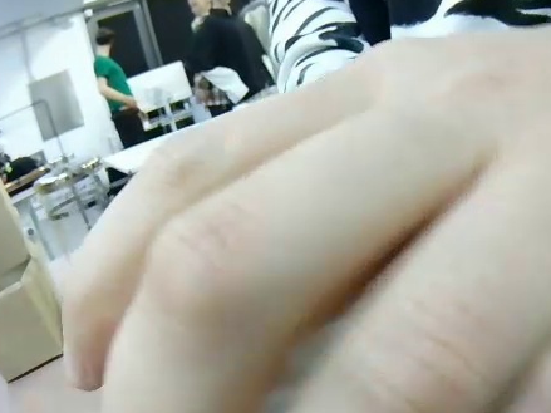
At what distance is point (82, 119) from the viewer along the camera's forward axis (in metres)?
6.012

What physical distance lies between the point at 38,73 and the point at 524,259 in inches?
263.97

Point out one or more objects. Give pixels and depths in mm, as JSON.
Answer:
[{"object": "carrier", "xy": [1, 295], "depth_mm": 403}]

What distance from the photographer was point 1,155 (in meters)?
1.994

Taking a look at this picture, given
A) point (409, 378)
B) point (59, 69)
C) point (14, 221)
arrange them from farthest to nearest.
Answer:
point (59, 69) > point (14, 221) > point (409, 378)

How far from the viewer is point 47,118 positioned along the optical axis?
18.843ft

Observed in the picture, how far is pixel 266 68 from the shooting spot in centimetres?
306.8

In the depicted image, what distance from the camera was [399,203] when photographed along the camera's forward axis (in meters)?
0.057

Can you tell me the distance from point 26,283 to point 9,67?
630.8cm

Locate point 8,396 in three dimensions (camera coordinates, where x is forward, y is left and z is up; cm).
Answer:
(39.2, 28.6, -18.8)

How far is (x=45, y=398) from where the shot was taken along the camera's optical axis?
0.373 metres

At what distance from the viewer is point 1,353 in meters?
0.410

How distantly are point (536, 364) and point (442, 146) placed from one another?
3.4 cm

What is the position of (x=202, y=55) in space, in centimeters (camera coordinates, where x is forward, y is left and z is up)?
(278.6, 47.4, 95.6)

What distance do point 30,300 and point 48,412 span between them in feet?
0.390

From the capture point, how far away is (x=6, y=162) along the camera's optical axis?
6.638 feet

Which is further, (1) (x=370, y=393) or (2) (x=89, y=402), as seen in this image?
(2) (x=89, y=402)

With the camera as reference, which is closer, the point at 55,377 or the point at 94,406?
the point at 94,406
